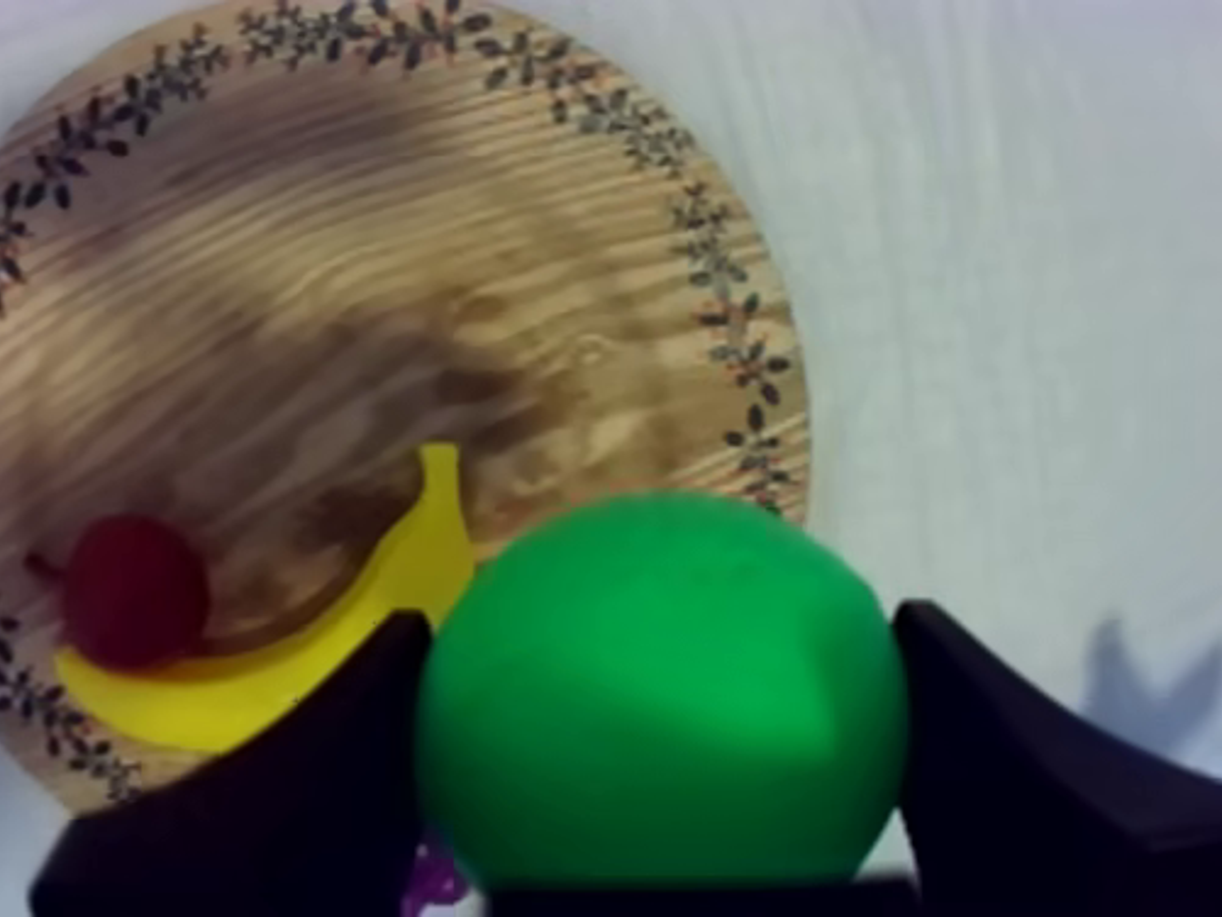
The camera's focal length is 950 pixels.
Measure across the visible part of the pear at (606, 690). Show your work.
True size ≈ 6.3 cm
Opposite edges: (420, 690), (903, 690)
Size in the image = 903 − 420 = 483 px
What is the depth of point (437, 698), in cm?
11.6
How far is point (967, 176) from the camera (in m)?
0.367
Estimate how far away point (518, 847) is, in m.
0.109
